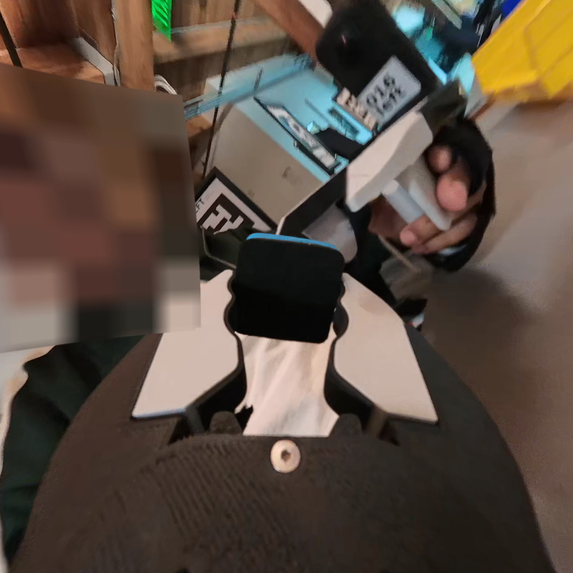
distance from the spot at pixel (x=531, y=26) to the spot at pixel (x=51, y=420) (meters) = 0.623
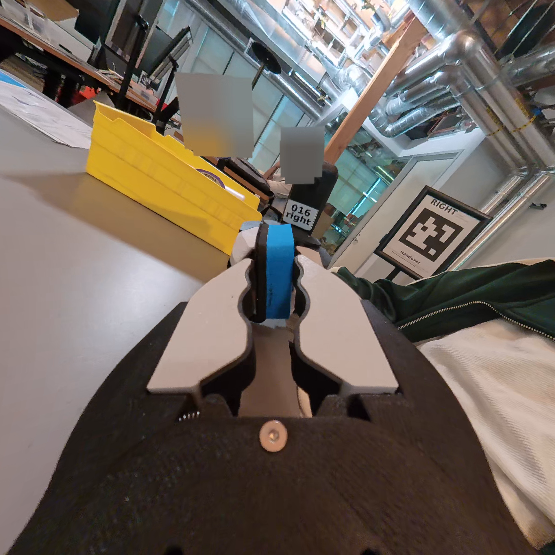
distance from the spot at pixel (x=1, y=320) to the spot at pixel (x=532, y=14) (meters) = 3.802
